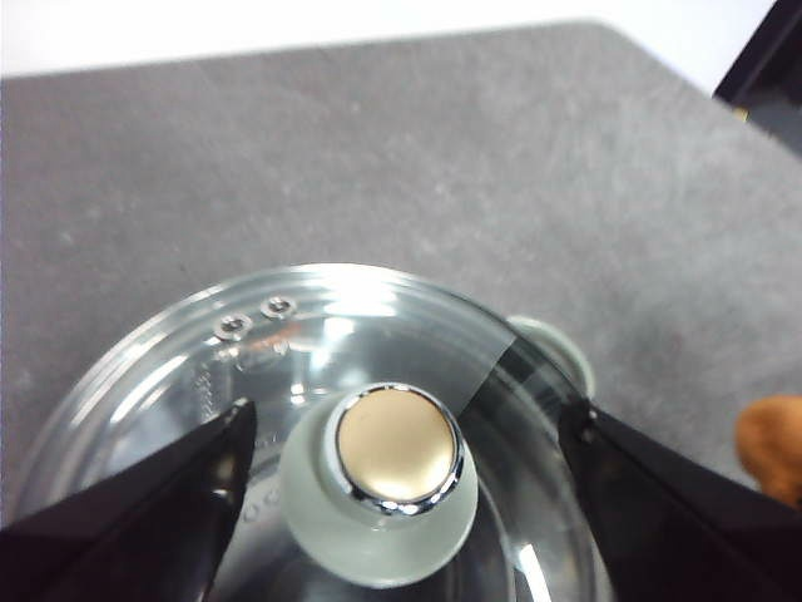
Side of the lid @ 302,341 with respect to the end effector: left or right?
left

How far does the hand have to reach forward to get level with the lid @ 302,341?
13.8 cm

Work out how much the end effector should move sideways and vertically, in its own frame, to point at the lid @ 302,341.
left: 5.3 cm, down: 4.4 cm

